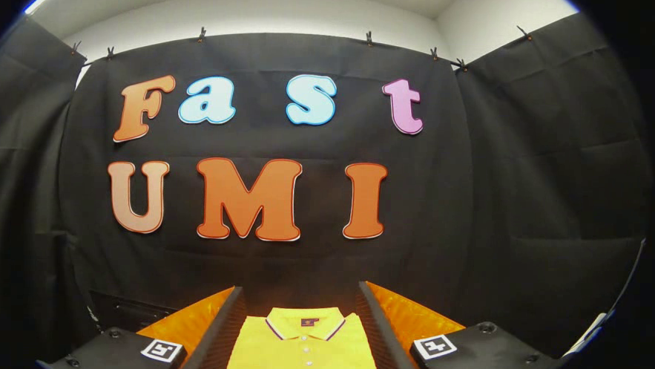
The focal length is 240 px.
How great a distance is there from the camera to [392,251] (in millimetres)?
915

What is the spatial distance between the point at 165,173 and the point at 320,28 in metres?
1.081

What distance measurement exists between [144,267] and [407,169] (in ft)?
3.865

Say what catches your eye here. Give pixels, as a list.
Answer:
- folded yellow polo shirt (303, 364)

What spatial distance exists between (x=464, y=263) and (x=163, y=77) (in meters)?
1.714

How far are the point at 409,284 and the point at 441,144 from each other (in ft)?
2.405

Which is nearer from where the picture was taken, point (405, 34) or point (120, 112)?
point (120, 112)

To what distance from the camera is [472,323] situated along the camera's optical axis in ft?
2.784

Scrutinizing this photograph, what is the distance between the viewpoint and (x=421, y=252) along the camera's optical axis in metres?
0.939

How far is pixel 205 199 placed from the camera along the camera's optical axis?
76.1 cm

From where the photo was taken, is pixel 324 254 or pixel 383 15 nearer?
pixel 324 254

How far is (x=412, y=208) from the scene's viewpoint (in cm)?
93.9

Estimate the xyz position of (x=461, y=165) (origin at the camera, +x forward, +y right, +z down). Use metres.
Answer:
(1.017, 0.650, -0.106)

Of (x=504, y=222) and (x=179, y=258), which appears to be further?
(x=504, y=222)

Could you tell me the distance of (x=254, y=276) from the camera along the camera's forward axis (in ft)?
2.609

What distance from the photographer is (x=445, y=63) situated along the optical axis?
1095 mm

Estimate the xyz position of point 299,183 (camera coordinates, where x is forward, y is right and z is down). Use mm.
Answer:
(842, -99, -3)

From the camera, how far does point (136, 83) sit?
698mm
